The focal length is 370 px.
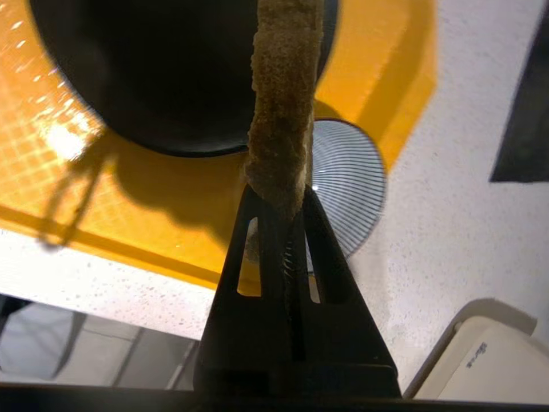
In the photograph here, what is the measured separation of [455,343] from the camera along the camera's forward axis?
0.46m

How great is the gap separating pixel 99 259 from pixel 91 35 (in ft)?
0.53

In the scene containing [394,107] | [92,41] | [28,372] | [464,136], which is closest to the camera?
[92,41]

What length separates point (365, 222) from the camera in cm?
29.4

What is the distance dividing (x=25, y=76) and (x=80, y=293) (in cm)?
16.3

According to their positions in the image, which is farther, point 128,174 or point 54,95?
point 128,174

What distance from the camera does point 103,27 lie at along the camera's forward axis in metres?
0.21

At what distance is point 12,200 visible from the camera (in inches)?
9.22

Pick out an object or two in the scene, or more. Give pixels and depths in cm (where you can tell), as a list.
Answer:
- blue-and-white striped bowl (349, 177): 29.7 cm
- cream-white appliance (503, 367): 41.3 cm
- bread (283, 86)

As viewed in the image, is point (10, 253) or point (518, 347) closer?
point (10, 253)

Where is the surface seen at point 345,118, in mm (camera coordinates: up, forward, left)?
(75, 321, -60)

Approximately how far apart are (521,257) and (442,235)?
15.5 cm

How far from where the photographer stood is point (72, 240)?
252mm

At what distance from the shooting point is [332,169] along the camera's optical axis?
299mm

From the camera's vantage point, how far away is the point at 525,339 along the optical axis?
0.42m

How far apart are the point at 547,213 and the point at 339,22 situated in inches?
14.91

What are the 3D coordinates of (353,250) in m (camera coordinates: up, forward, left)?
(-0.035, 0.292, -0.060)

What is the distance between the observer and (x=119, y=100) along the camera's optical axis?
22.9 cm
